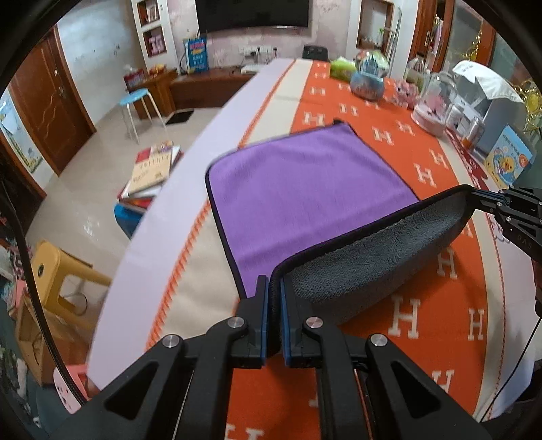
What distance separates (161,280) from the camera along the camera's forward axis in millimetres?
215

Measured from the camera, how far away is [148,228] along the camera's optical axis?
253 mm

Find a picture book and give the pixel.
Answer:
(511, 162)

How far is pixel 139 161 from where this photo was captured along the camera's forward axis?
0.60 meters

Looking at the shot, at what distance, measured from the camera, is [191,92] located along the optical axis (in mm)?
1719

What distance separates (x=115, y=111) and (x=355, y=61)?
356.1 centimetres

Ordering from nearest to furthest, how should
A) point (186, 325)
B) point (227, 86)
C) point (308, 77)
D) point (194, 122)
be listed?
point (186, 325)
point (308, 77)
point (227, 86)
point (194, 122)

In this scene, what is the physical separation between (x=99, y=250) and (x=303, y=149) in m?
1.45

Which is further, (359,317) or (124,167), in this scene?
(124,167)

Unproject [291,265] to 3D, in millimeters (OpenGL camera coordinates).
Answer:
(13, -21, -119)

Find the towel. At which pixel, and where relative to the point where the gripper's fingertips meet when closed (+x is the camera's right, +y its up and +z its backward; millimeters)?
(305,189), offset (47, 88, -140)

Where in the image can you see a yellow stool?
(57,267)

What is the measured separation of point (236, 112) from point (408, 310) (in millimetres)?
468

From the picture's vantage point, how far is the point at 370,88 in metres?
0.42

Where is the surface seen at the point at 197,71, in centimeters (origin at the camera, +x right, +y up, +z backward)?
(-79.1, 173.7, -171.2)

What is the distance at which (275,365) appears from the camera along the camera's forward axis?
0.555ft

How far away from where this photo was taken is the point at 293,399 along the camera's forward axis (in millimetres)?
149

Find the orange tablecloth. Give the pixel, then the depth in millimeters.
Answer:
[423,321], 179 millimeters

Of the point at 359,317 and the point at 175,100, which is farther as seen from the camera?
the point at 175,100

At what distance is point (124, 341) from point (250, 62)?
7.792 ft

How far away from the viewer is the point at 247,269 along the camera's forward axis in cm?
21.6
